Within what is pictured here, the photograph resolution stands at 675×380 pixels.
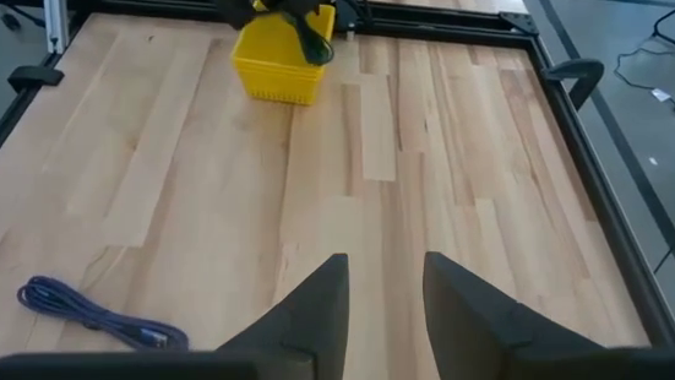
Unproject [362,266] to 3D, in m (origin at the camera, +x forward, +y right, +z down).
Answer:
(0.420, 0.027, 0.082)

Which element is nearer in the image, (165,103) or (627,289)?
(627,289)

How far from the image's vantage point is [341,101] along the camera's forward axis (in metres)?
0.570

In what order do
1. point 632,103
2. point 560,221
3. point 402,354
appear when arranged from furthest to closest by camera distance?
point 632,103
point 560,221
point 402,354

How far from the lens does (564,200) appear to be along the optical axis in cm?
49.3

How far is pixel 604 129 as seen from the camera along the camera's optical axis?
1.880 m

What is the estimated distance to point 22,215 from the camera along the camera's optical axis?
428 millimetres

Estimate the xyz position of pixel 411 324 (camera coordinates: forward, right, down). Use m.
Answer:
(0.386, 0.073, 0.133)

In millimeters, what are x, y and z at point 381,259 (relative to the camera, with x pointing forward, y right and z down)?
(427, 48, 75)

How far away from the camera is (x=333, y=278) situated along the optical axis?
0.085 meters

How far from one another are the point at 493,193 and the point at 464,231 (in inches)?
2.93

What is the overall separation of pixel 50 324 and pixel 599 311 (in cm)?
54.2

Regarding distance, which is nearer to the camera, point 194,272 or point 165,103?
point 194,272

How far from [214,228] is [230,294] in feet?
0.260

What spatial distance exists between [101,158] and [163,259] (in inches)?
6.47

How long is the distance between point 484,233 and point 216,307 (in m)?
0.303

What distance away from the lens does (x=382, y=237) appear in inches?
17.42

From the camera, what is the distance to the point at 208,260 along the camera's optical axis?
1.351 feet

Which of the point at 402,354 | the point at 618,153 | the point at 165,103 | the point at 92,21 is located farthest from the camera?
the point at 618,153

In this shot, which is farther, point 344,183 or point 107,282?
point 344,183

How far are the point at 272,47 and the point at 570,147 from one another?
1.417 ft

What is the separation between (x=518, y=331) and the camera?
2.46 inches

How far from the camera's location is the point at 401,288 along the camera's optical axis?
0.408 meters
